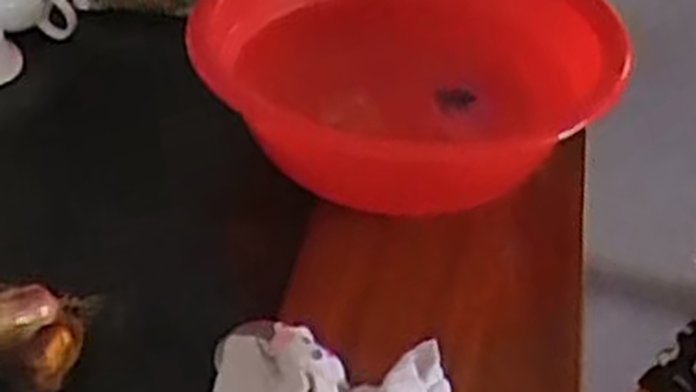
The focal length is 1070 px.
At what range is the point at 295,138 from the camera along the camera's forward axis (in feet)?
2.269

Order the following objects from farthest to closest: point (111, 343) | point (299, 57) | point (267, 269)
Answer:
point (299, 57)
point (267, 269)
point (111, 343)

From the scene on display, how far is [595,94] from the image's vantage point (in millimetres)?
716

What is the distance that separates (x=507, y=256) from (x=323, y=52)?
0.212 meters

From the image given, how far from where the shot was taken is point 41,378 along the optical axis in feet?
1.980

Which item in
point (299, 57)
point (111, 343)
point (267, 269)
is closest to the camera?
point (111, 343)

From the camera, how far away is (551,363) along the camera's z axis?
26.43 inches

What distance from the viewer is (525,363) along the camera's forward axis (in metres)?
0.674

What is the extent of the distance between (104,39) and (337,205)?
315mm

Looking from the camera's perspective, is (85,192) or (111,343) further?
(85,192)

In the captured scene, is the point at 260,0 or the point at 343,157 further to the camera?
the point at 260,0

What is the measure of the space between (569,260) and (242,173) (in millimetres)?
238

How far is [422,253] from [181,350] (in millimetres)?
175

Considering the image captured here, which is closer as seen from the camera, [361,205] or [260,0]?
[361,205]

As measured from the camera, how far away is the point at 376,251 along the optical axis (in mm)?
720

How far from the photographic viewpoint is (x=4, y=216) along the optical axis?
0.793m

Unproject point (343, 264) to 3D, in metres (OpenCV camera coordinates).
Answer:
(-0.003, 0.045, 0.706)

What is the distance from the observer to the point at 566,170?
77.8cm

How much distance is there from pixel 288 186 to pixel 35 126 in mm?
250

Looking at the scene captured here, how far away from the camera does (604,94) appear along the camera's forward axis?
719mm

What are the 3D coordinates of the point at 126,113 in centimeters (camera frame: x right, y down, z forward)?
(-18.8, -7.0, 90.1)

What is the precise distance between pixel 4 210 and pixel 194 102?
0.620ft

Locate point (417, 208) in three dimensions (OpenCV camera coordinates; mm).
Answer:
(47, 9, 732)
